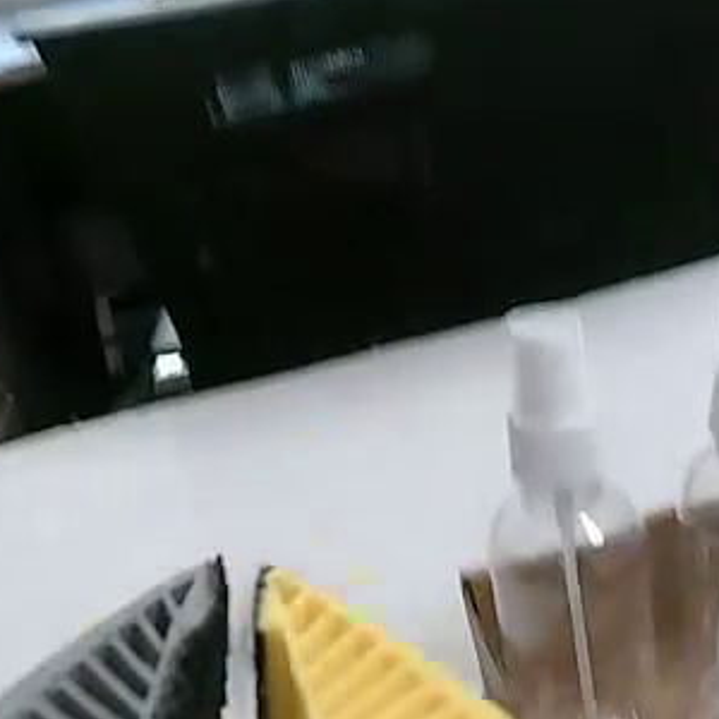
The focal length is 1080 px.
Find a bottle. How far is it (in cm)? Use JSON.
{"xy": [566, 535], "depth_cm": 27.1}
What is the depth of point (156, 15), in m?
0.65
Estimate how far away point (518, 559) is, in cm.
28.2
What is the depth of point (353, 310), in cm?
79.9
